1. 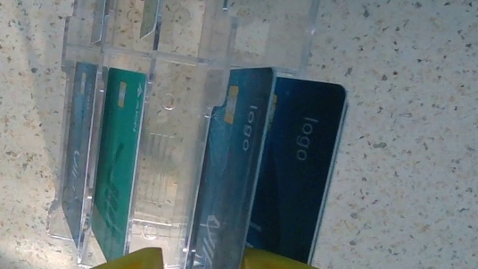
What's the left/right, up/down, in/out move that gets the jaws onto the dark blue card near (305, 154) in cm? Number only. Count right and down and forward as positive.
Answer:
[+2.7, -2.8, +1.1]
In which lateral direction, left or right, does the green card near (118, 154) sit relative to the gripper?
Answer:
left
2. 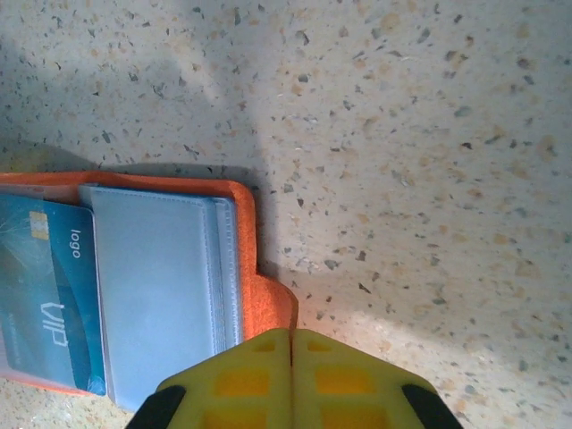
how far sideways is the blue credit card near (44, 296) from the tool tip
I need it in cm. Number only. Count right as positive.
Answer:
-9.7
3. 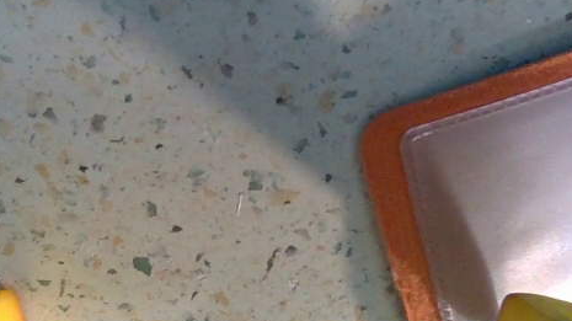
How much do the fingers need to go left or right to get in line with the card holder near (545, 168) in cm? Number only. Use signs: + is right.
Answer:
+5.3
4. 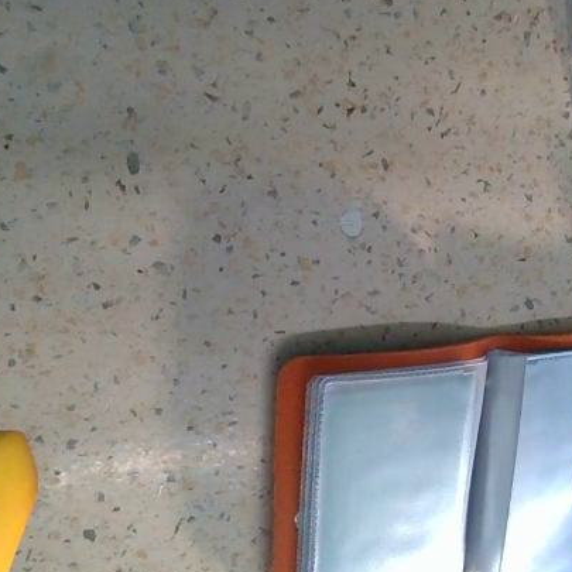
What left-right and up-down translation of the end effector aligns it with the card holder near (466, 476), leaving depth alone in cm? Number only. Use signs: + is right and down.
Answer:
[+5.3, +6.9]
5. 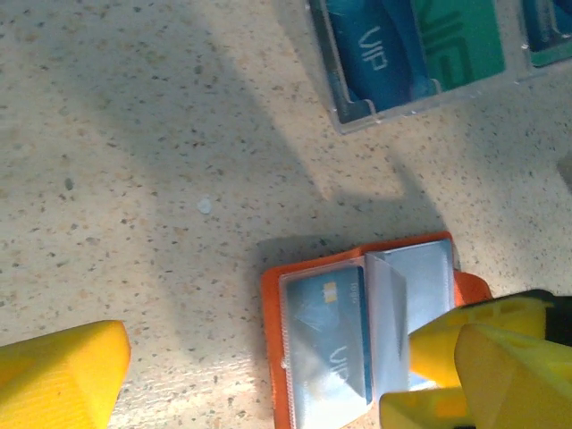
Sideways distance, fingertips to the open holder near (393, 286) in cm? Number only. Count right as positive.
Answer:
+6.3
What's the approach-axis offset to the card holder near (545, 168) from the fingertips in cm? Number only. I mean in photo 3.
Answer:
1.0
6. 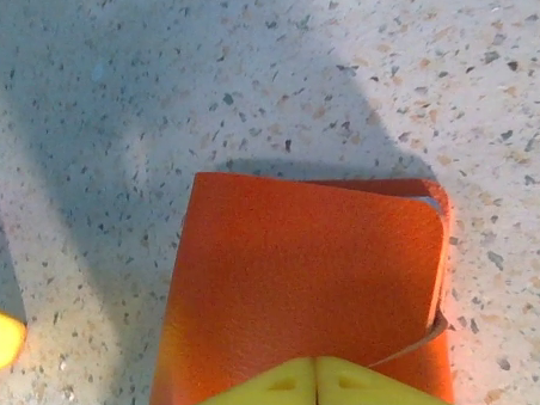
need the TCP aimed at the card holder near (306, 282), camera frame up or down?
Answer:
up
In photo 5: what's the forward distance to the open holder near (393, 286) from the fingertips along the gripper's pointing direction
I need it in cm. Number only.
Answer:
10.5
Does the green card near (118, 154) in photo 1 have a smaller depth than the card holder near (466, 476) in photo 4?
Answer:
Yes
